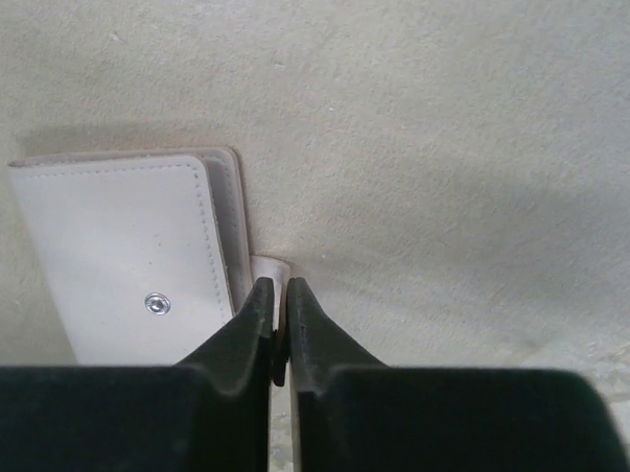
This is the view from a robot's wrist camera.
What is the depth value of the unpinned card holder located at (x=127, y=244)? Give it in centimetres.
15.2 centimetres
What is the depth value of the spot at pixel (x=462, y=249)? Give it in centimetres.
15.6 centimetres
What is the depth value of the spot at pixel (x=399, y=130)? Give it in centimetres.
14.0 centimetres
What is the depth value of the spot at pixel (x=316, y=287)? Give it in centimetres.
16.9 centimetres
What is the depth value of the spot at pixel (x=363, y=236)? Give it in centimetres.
15.7 centimetres
